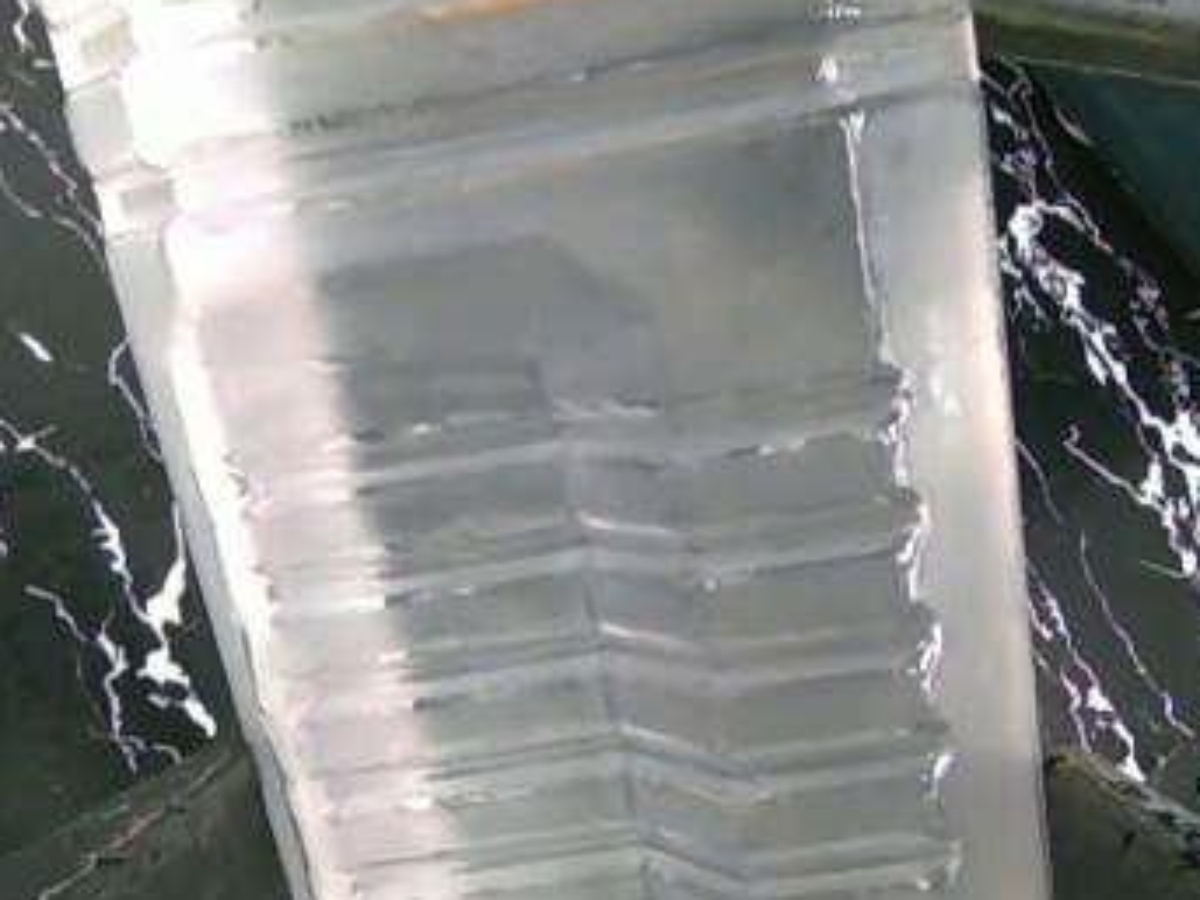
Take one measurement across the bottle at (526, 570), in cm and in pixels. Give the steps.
True size ≈ 7.5 cm
Edge pixels: (211, 605), (1015, 518)
Size in pixels = √((1015 − 211)² + (605 − 518)²) = 809 px
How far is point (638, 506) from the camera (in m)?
0.122
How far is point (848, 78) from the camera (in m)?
0.113
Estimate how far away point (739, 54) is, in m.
0.112
